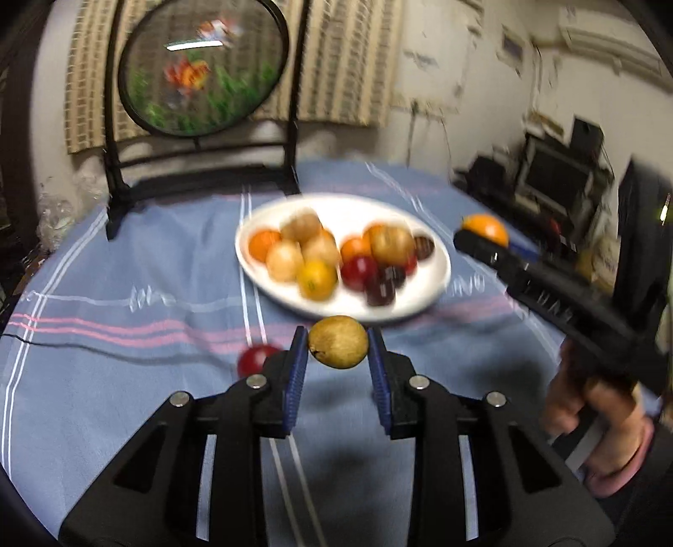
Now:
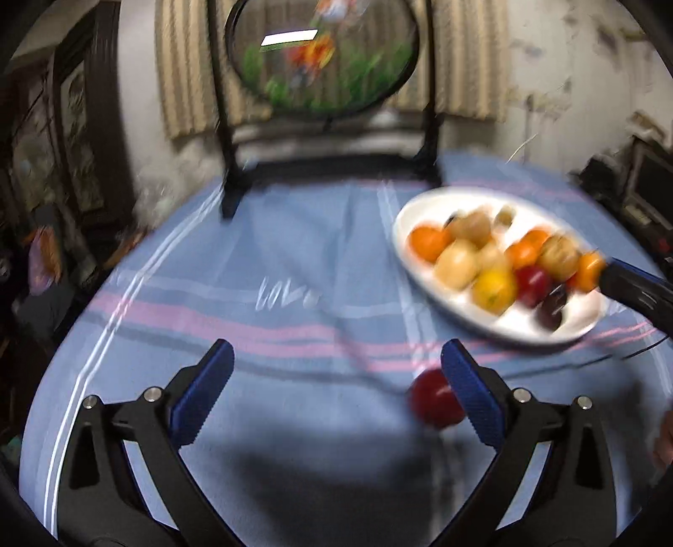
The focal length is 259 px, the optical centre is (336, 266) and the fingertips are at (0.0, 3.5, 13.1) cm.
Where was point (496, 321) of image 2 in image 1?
[326, 305]
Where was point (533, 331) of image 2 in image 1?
[365, 312]
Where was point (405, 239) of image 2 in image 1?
[245, 243]
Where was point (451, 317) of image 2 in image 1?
[282, 306]
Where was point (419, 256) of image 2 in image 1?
[254, 257]
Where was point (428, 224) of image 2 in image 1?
[263, 229]
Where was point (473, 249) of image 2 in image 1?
[296, 247]
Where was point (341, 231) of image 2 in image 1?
[199, 241]
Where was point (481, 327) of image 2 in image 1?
[309, 312]
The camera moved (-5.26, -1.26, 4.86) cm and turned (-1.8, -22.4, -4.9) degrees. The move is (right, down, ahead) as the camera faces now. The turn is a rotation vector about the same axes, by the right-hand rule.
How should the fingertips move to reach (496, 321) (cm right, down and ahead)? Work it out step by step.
In image 1: (326, 305)
Lens distortion: too large to triangulate
Estimated depth: about 18.4 cm
Right of the camera: about 13.5 cm
Down from the camera: about 4.6 cm
From the fingertips = (right, down, depth) - fingertips = (13.5, 4.6, 18.4) - (0.0, 3.5, 13.1) = (13.5, 1.1, 5.3) cm
If I closed now, would that point be between the fingertips? no
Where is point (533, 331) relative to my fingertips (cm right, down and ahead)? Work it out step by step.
In image 1: (365, 312)
Lens distortion: too large to triangulate
Estimated depth: about 16.9 cm
Right of the camera: about 16.8 cm
Down from the camera: about 5.6 cm
From the fingertips = (right, down, depth) - fingertips = (16.8, 5.6, 16.9) - (0.0, 3.5, 13.1) = (16.8, 2.1, 3.8) cm
If I closed now, would that point be between the fingertips? no
